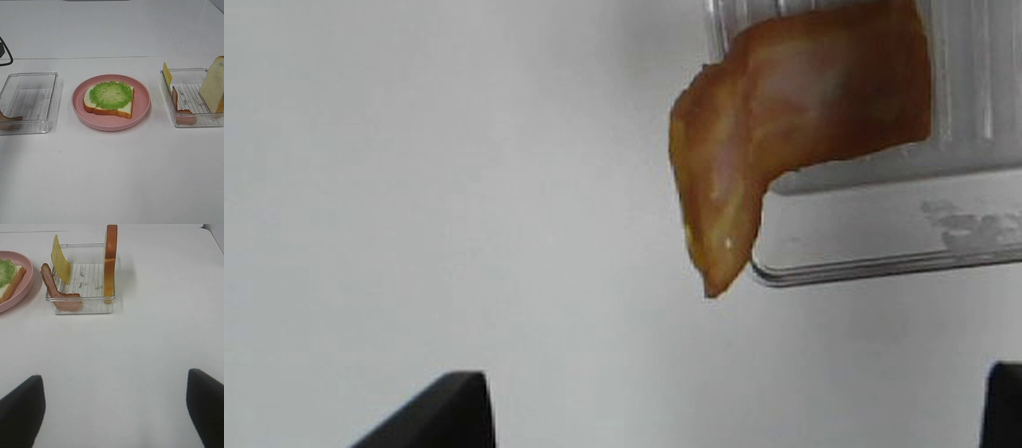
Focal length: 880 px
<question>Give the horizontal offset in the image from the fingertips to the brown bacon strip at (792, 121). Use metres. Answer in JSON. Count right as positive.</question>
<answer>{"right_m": 0.018}</answer>
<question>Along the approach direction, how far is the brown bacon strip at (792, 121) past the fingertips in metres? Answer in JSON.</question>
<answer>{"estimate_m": 0.135}</answer>
